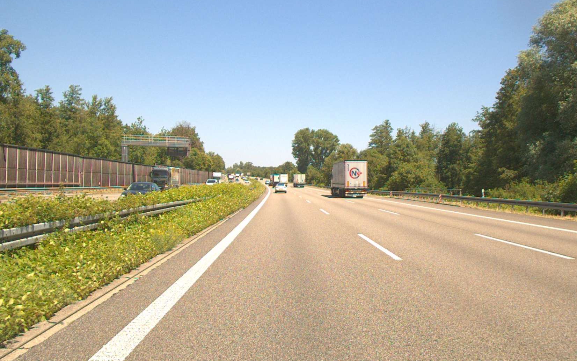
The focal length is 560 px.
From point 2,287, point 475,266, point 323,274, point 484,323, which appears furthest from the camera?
point 475,266

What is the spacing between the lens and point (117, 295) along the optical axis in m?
7.72

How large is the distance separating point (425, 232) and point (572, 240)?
4.28 m

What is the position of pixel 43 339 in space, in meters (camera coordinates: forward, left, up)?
(5.75, 2.47, -1.53)

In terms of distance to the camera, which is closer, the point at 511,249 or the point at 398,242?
the point at 511,249

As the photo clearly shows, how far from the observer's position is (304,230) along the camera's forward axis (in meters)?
18.7

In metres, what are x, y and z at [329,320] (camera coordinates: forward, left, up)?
(6.37, -0.46, -1.50)

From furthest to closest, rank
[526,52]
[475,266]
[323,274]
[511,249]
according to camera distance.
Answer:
[526,52]
[511,249]
[475,266]
[323,274]

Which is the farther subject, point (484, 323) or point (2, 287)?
point (2, 287)

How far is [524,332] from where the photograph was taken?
5.81 meters

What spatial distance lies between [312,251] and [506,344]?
24.9 feet

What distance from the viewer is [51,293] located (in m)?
6.74

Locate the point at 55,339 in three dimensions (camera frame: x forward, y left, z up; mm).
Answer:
(5411, 2210, -1434)

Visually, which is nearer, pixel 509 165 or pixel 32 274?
pixel 32 274

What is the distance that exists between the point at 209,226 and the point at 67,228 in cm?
999

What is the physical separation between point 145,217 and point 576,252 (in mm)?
11007

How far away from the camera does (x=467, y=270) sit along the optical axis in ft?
32.6

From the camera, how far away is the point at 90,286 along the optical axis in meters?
7.69

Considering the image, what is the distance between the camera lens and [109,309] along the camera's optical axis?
690cm

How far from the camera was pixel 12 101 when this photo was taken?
60992 millimetres

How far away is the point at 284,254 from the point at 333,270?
2.50 metres

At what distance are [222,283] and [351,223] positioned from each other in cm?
1407

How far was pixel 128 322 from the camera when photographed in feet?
20.5
